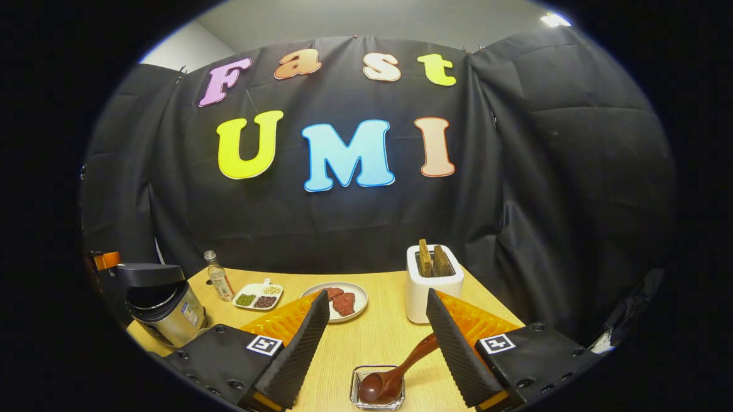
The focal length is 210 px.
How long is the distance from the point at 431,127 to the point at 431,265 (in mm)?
743

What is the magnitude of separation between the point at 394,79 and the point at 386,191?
67.4cm

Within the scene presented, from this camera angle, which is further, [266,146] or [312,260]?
[312,260]

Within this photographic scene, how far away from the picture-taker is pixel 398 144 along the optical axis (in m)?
0.860

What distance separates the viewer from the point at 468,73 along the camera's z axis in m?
0.888

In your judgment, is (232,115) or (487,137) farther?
(487,137)

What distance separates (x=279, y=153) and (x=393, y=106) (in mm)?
573

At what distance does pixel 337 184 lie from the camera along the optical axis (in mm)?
833

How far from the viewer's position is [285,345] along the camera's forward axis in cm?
6.8

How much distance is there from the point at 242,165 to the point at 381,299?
2.621ft

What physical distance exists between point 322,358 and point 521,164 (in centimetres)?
107.8

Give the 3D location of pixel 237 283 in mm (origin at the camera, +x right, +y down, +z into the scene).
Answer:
(-518, 344, 635)

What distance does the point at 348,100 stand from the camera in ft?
2.680

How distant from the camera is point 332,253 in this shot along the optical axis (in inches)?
33.51

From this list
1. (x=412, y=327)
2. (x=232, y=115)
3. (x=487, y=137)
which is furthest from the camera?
(x=487, y=137)

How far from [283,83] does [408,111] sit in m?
0.640

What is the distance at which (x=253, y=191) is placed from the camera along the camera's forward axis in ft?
2.555

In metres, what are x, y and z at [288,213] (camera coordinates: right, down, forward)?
(-0.329, 0.036, 0.812)

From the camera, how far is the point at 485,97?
849 millimetres

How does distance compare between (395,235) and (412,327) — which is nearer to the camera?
(412,327)

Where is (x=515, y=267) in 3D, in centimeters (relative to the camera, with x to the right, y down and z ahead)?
(65.4, 30.6, 68.0)

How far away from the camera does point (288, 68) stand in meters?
0.750

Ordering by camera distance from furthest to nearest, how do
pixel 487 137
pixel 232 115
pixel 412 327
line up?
1. pixel 487 137
2. pixel 232 115
3. pixel 412 327
